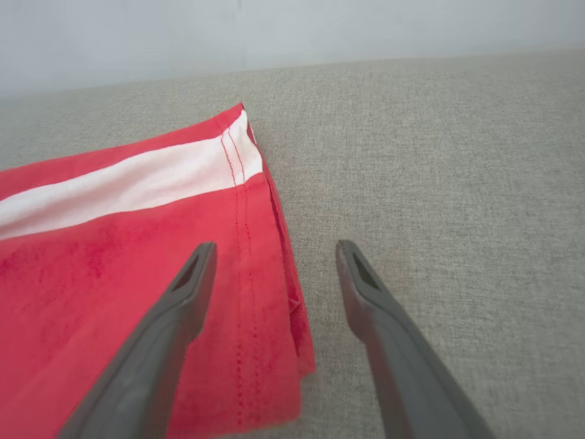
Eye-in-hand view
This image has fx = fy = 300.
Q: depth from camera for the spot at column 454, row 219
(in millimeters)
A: 133 mm
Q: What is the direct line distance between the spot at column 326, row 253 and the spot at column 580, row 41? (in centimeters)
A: 39.7 cm
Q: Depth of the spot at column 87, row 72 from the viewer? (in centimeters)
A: 42.6 cm
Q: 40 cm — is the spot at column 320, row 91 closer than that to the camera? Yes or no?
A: yes
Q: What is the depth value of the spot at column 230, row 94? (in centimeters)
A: 23.7 cm
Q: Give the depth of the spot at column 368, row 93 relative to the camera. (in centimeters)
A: 20.3 cm
